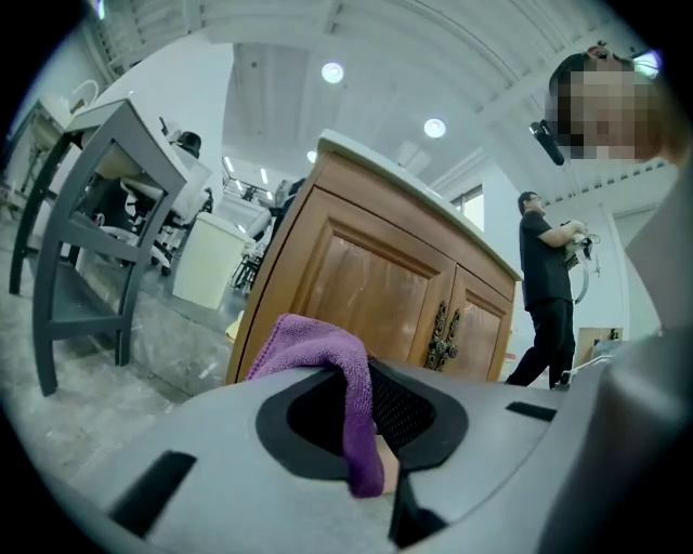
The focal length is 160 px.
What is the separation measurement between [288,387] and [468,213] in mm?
5296

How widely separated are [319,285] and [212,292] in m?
0.766

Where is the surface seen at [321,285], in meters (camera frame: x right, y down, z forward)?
(-0.040, 0.010, 0.206)

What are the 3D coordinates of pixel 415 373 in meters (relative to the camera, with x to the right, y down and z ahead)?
(0.035, 0.054, 0.080)

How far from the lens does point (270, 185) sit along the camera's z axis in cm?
630.3

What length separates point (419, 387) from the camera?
0.064 metres

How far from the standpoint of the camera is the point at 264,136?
465.4 centimetres

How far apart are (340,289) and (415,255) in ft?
0.425

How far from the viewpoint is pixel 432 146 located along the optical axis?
372.3 centimetres

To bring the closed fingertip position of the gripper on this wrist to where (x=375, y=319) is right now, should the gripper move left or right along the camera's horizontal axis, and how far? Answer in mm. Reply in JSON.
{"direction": "right", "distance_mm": 24}

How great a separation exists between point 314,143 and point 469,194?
5.602m

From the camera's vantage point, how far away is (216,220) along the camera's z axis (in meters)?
0.617

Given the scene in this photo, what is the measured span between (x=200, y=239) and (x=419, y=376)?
918 millimetres

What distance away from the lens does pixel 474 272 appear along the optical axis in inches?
11.56

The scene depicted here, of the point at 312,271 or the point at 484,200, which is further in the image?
the point at 484,200

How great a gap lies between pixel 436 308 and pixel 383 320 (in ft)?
0.317

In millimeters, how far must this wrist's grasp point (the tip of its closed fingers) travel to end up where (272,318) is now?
123

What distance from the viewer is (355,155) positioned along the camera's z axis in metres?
0.218

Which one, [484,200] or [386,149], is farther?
[386,149]

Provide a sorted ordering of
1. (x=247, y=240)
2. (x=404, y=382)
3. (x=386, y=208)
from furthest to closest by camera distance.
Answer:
(x=247, y=240), (x=386, y=208), (x=404, y=382)

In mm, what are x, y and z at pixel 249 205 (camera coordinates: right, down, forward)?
(-4033, -2836, 5532)

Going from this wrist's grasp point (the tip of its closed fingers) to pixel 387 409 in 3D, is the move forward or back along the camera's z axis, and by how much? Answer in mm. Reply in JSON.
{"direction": "back", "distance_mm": 36}

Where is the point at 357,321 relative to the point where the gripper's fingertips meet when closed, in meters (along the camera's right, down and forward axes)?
(0.000, 0.007, 0.107)

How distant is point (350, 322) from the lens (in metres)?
0.214

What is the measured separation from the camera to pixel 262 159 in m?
5.421

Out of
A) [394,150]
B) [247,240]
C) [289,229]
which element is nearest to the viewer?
[289,229]
